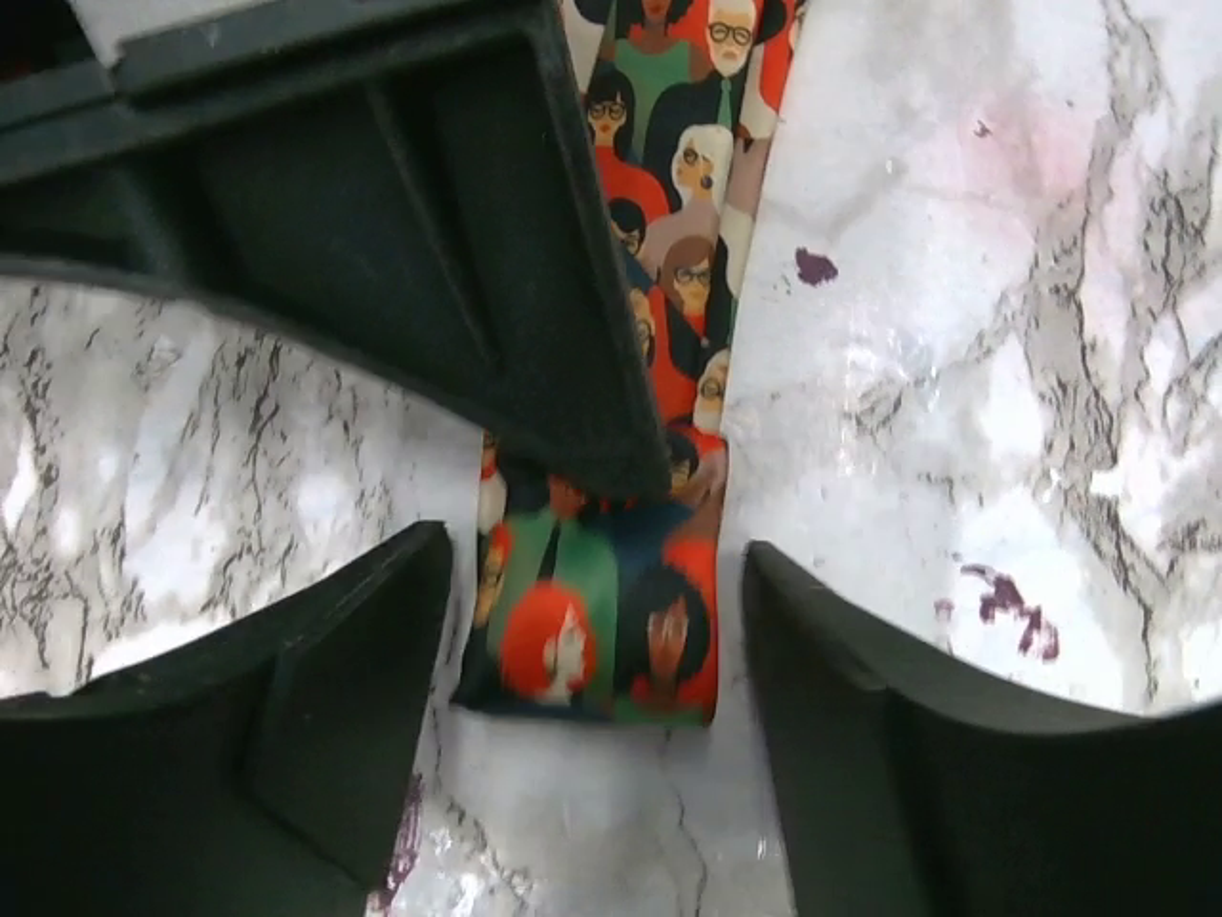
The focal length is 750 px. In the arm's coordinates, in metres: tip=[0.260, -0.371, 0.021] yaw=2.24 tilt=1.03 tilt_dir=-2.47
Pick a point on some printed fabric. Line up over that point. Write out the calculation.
Printed fabric: at (596, 600)
Going straight down, the gripper lands at: (584, 561)
Error right in the picture: about 0.004 m
Error up in the picture: about -0.007 m
Picture right, in the arm's axes = (cos(yaw), sin(yaw)) = (cos(2.24), sin(2.24)) = (-0.620, 0.784)
Picture up, in the arm's axes = (-sin(yaw), cos(yaw)) = (-0.784, -0.620)
Move = error right * picture right + error up * picture up = 0.004 * (-0.620, 0.784) + (-0.007) * (-0.784, -0.620) = (0.003, 0.007) m
New position = tip + move = (0.260, -0.371) + (0.003, 0.007) = (0.263, -0.364) m
Distance to move = sqrt(0.003^2 + 0.007^2) = 0.008 m
Already lined up (within 0.02 m)? 0.008 < 0.02, so yes
